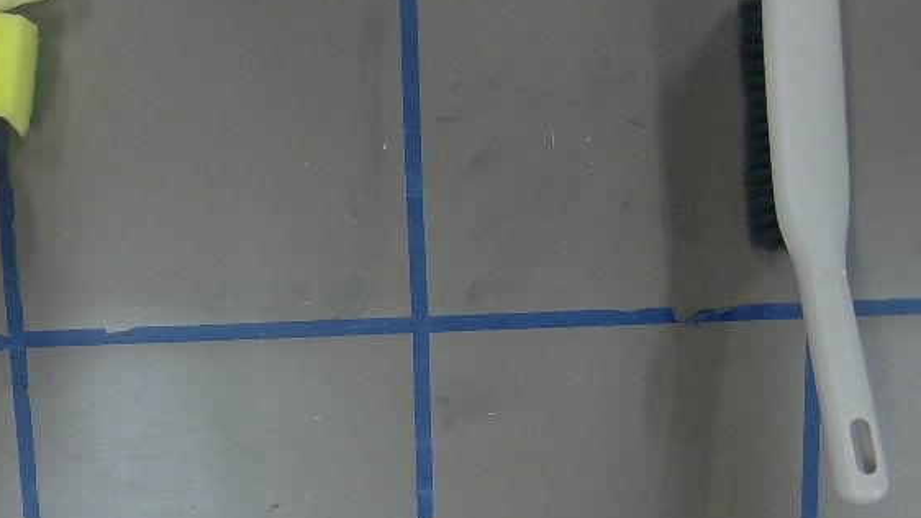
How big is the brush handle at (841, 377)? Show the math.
True span ~ 12.2 cm
Endpoints: (821, 267), (864, 502)
Apparent span = sqrt((864 - 821)**2 + (502 - 267)**2) = 239 px
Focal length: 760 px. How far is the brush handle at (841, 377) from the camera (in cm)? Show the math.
Depth = focal length * true span / apparent span = 760 * 12.2 / 239 = 38.8 cm
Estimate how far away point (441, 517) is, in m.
0.47
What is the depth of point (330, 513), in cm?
46.9
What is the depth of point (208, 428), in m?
0.46
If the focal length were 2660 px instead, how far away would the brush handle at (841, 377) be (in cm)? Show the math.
Depth = focal length * true span / apparent span = 2660 * 12.2 / 239 = 135.8 cm
